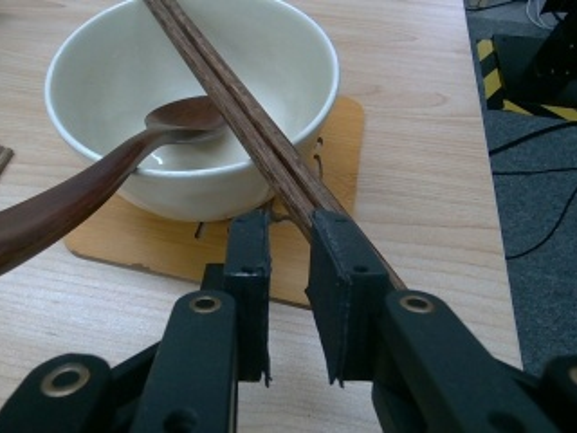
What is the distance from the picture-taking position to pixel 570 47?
3.661 ft

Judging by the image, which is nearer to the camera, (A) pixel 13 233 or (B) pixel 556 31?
(A) pixel 13 233

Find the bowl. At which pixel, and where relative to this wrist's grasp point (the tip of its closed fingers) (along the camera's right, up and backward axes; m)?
(188, 89), offset (-0.056, 0.079, -0.105)

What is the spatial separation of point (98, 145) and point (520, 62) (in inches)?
54.46

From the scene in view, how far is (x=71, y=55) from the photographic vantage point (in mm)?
164

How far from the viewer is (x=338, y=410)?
0.158 meters

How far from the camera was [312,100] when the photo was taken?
182 millimetres

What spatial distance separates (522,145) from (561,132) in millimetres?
128

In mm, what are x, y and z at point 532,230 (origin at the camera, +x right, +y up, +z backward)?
(558, -31, -946)

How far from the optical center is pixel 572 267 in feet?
2.954

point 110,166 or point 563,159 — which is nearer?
point 110,166

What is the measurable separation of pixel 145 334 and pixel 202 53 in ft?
0.404

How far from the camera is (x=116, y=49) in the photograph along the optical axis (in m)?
0.185

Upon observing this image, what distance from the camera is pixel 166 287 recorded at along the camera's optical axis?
0.586 feet

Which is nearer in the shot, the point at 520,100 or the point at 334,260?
the point at 334,260

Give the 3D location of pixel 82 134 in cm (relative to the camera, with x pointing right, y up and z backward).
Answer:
(-8.6, 3.4, -15.5)

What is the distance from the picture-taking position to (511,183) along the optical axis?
1.017 meters

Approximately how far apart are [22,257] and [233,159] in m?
0.156
